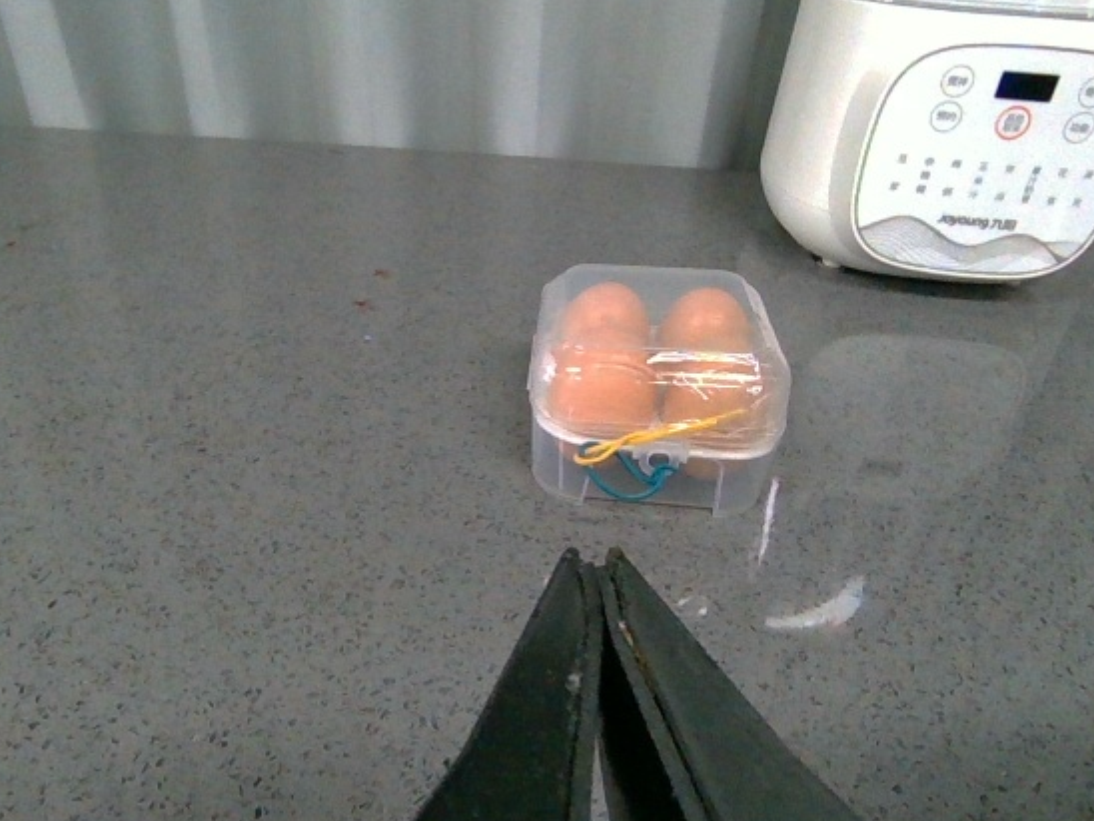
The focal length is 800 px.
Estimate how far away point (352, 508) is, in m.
0.314
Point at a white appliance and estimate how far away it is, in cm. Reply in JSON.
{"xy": [957, 138], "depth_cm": 45.4}
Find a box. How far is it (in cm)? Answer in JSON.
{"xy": [659, 362], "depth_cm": 30.4}
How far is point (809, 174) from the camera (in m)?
0.517
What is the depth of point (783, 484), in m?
0.340
